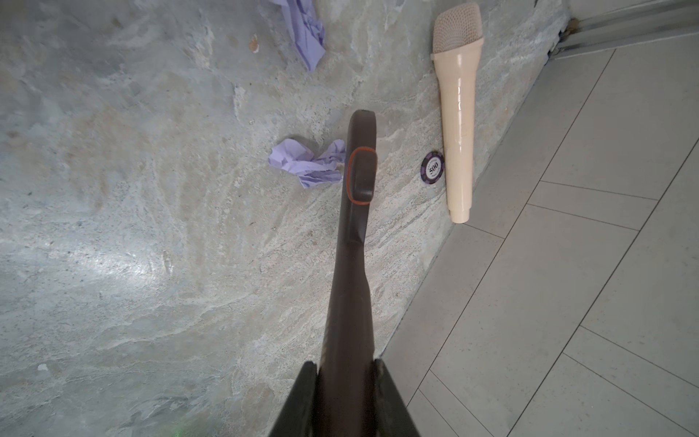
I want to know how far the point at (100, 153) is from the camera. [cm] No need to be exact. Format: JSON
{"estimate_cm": 18}
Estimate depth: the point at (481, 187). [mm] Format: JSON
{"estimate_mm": 442}
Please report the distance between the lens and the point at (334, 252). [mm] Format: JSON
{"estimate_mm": 300}
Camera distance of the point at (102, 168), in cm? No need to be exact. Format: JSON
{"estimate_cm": 18}
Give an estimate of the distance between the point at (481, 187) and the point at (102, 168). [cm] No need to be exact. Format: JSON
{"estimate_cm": 51}
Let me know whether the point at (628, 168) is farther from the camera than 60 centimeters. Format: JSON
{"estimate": false}
